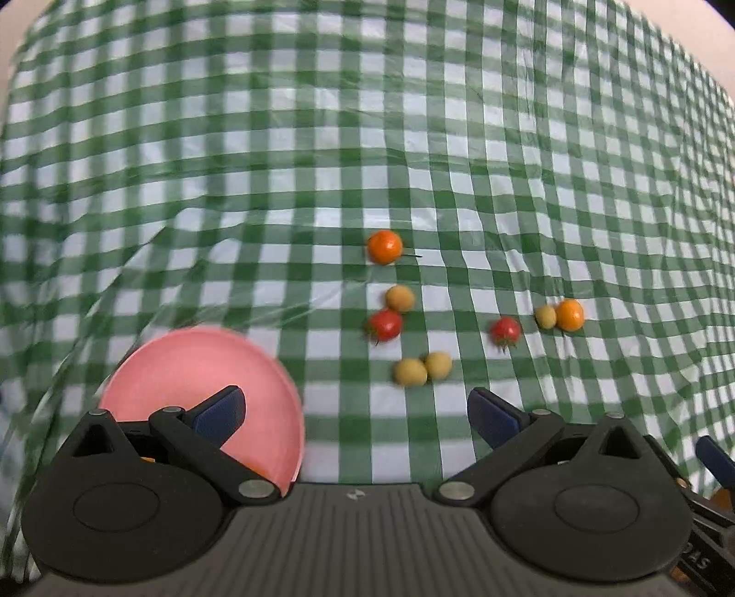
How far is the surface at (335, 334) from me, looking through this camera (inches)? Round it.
~13 in.
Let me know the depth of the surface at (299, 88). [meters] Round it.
~0.38 m.
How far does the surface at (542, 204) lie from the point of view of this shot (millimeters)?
~417 mm.
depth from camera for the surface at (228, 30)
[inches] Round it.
~12 in.
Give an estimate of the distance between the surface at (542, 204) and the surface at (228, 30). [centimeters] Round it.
~50 cm.
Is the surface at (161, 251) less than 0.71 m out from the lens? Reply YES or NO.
YES.
